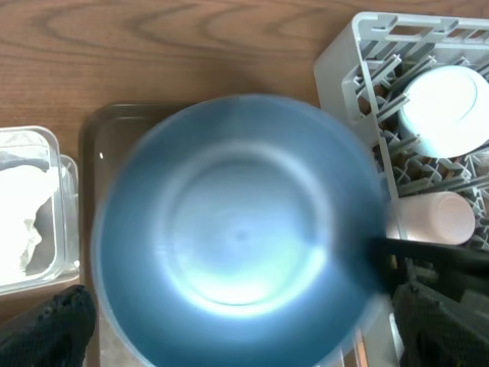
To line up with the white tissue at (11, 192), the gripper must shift left.
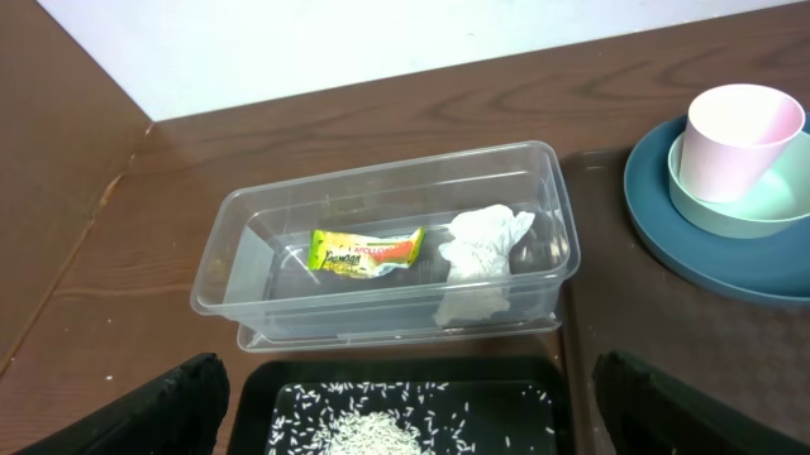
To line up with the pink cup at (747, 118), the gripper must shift right.
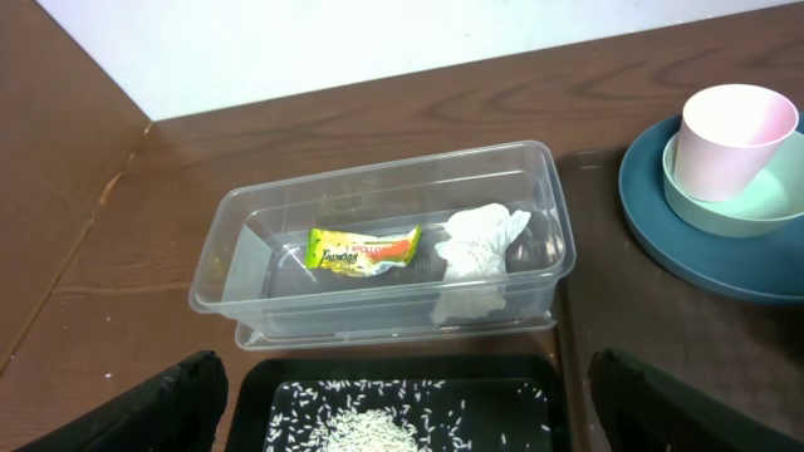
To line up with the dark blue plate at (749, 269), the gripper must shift right.
